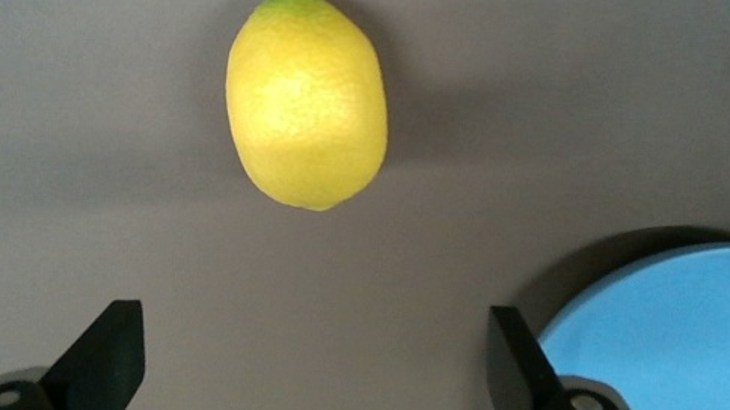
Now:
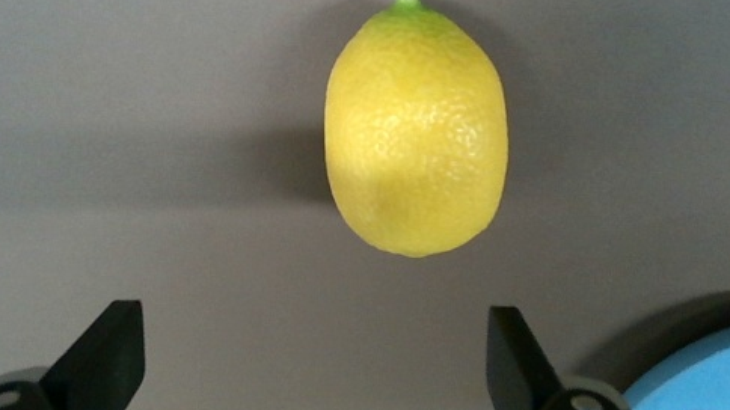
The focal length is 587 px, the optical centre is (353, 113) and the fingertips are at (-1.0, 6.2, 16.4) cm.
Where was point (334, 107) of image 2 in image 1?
[228, 83]
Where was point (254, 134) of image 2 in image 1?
[182, 117]
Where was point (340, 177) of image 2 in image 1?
[239, 142]
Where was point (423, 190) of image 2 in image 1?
[301, 146]
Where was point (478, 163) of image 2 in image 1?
[347, 119]
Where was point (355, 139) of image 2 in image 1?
[242, 107]
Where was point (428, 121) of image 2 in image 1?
[297, 86]
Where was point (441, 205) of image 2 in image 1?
[318, 158]
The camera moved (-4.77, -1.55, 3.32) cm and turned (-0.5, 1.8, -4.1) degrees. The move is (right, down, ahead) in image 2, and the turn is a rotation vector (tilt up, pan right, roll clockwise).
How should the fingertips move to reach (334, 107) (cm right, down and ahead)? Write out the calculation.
Same point in image 1: (228, 83)
Lens distortion: small
Corrected for the turn = (228, 83) rotated by (0.5, -1.8, 4.1) degrees = (211, 68)
Parallax in x = 211 - 334 = -123 px
Pixels from centre = 211 - 353 = -142 px
Depth = (focal length * move right - pixels from centre * move ahead) / parallax = (587 * (-4.77) - (-142) * 3.32) / (-123) = (-2799.99 - (-471.44)) / (-123) = -2328.55 / (-123) = 18.9 cm
Right of the camera = (x - centre x) * depth / focal length = (334 - 353) * 18.9 / 587 = -0.6 cm
Down from the camera = (y - centre y) * depth / focal length = (107 - 113) * 18.9 / 587 = -0.2 cm
From the fingertips = (right, down, depth) - fingertips = (-0.6, -0.2, 18.9) - (-1.0, 6.2, 16.4) = (0.4, -6.4, 2.5) cm
Is that point where the fingertips would close? no
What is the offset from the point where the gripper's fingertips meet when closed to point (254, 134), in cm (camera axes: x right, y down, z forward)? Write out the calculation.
Same point in image 1: (182, 117)
Lens distortion: small
Corrected for the turn = (182, 117) rotated by (0.5, -1.8, 4.1) degrees = (162, 99)
Parallax in x = 162 - 254 = -92 px
Pixels from centre = 162 - 353 = -191 px
Depth = (focal length * move right - pixels from centre * move ahead) / parallax = (587 * (-4.77) - (-191) * 3.32) / (-92) = (-2799.99 - (-634.12)) / (-92) = -2165.87 / (-92) = 23.5 cm
Right of the camera = (x - centre x) * depth / focal length = (254 - 353) * 23.5 / 587 = -4.0 cm
Down from the camera = (y - centre y) * depth / focal length = (134 - 113) * 23.5 / 587 = 0.8 cm
From the fingertips = (right, down, depth) - fingertips = (-4.0, 0.8, 23.5) - (-1.0, 6.2, 16.4) = (-3.0, -5.4, 7.1) cm
Is that point where the fingertips would close? no
